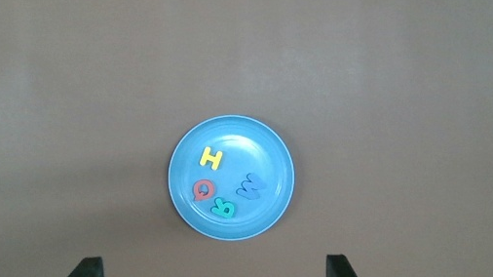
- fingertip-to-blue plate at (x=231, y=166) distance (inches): 17.5
